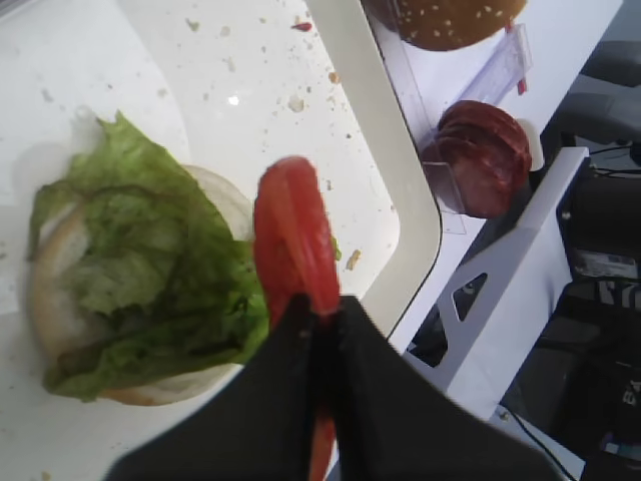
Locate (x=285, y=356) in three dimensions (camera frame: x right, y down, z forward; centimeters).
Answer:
(-0.6, 2.5, 8.7)

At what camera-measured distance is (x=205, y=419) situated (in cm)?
6.7

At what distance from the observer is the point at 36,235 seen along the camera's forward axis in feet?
0.523

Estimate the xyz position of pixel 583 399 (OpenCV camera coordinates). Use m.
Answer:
(1.437, 1.001, 2.717)

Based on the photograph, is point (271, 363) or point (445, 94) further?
point (445, 94)

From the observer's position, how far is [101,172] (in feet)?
0.521

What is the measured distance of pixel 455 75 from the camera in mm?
334

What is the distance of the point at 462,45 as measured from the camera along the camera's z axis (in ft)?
0.770

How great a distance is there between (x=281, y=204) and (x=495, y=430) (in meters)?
0.067

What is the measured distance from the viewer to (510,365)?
0.531 metres

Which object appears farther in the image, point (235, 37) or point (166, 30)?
point (235, 37)

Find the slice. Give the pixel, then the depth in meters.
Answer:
(292, 242), 0.112 meters

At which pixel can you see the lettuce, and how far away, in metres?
(141, 272), 0.155 metres

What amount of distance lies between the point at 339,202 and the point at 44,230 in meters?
0.144

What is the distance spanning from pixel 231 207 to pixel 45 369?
3.33 inches

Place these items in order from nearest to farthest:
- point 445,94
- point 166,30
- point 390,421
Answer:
point 390,421 → point 166,30 → point 445,94

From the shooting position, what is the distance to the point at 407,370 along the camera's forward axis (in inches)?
3.22

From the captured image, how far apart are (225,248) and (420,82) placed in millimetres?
191

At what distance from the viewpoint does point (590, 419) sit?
2644 mm
